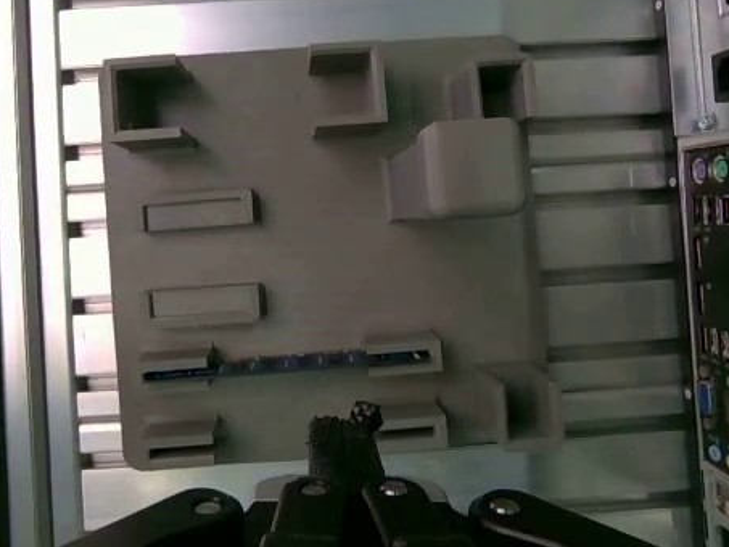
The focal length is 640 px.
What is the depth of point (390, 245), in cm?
32.4
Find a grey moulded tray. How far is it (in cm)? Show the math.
Pixel: (321, 217)
Endpoints: (112, 266), (533, 239)
Size in the image = sqrt((533 - 112)^2 + (266 - 239)^2) = 422 px
True size ≈ 21.5 cm
Depth = focal length * true size / size in the image = 640 * 21.5 / 422 = 32.6 cm
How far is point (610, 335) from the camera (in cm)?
33.0
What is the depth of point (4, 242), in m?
0.328
